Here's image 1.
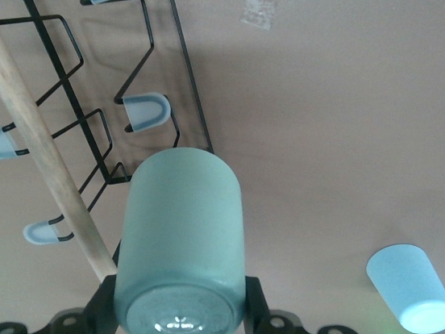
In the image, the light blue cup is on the right.
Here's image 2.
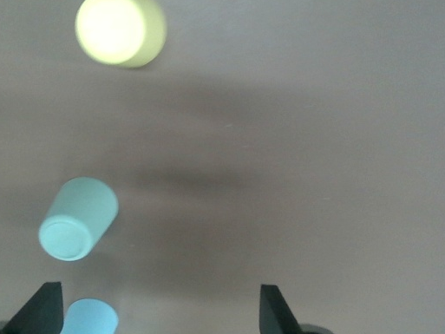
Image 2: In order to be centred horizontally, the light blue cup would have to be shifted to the right.
